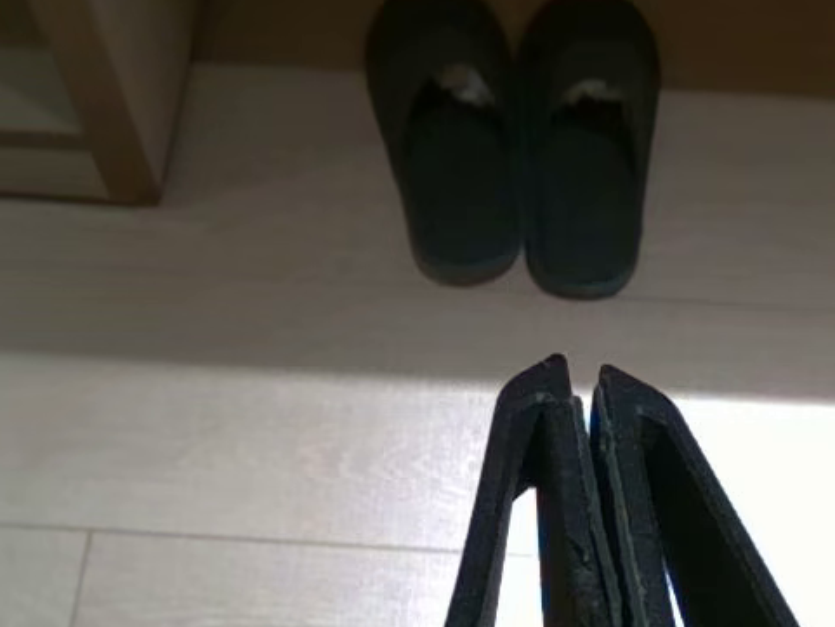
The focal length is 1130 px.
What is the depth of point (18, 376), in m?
0.754
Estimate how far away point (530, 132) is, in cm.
82.1
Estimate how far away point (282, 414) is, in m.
0.748
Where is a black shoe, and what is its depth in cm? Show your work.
Position in the image: (436, 51)
Edges: (386, 146), (510, 119)
Apparent span = sqrt((510 - 386)^2 + (146 - 119)^2) = 127 px
Physical span: about 9.2 cm
Distance from the camera = focal length * physical span / apparent span = 1130 * 9.2 / 127 = 81.9 cm
